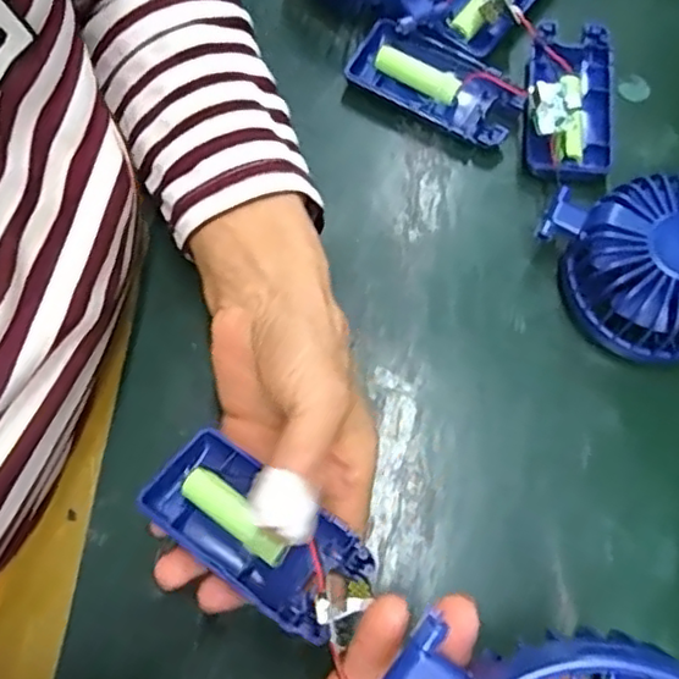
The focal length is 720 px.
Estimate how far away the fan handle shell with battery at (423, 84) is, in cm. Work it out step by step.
Endpoints: (359, 45), (516, 123)
Real size ≈ 9.5 cm
Size in the image = √((516 - 359)² + (123 - 45)²) = 175 px
Distance from the camera = focal length · real size / size in the image = 720 · 9.5 / 175 = 39.1 cm
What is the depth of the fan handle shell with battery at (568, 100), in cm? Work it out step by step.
Endpoints: (552, 21), (552, 180)
Real size ≈ 8.3 cm
Size in the image = 180 - 21 = 159 px
Distance from the camera = focal length · real size / size in the image = 720 · 8.3 / 159 = 37.6 cm
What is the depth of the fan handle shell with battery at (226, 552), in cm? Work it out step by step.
Endpoints: (181, 449), (366, 596)
Real size ≈ 9.3 cm
Size in the image = √((366 - 181)² + (596 - 449)²) = 236 px
Distance from the camera = focal length · real size / size in the image = 720 · 9.3 / 236 = 28.4 cm
